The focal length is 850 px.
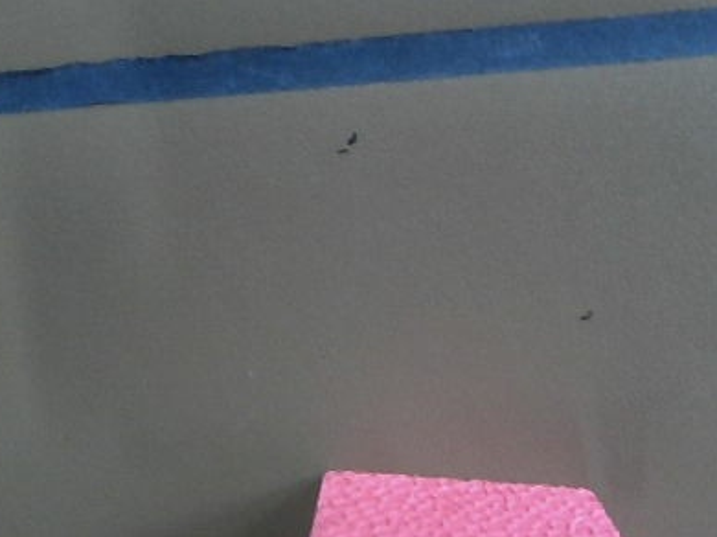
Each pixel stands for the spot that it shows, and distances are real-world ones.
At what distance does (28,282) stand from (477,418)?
0.341 feet

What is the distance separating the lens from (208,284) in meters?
0.189

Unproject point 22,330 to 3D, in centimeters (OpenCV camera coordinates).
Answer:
(-7.4, 1.4, 19.2)

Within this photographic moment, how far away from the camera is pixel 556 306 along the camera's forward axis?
7.33 inches

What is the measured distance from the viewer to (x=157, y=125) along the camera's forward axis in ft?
0.609

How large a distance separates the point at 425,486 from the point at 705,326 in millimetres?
71

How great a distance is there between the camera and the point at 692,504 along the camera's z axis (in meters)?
0.190

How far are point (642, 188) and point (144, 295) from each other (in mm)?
112

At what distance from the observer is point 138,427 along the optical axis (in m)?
0.193

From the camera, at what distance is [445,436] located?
19.1 cm

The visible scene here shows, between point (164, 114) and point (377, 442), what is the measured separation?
8.6cm

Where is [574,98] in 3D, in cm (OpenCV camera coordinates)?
(4.7, -3.7, 18.1)

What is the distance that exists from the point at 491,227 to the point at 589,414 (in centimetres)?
4.7

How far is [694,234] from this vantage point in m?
0.183

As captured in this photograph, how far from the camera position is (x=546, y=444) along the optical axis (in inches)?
7.47

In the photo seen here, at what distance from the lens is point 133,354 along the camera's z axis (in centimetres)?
19.1

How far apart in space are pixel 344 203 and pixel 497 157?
1.37 inches

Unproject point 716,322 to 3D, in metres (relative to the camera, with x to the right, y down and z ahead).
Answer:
(0.079, 0.012, 0.185)
